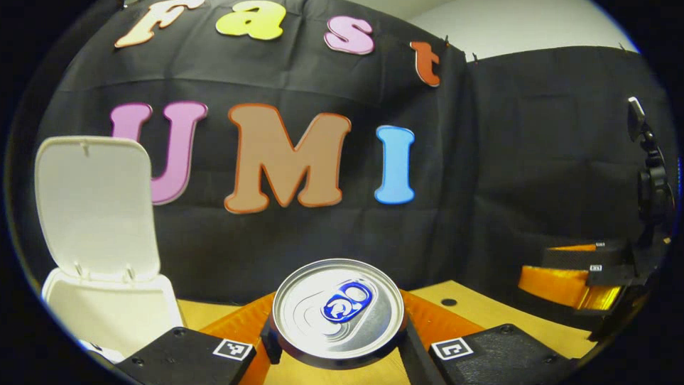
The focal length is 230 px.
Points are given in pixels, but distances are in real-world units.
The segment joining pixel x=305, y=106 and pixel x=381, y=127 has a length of 24.3 cm.
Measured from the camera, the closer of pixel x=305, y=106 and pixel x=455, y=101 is pixel x=305, y=106.
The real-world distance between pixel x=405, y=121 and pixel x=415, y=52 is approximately 33.8 cm.
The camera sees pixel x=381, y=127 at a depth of 65.3 cm.
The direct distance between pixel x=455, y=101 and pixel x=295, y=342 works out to 86.6 cm.
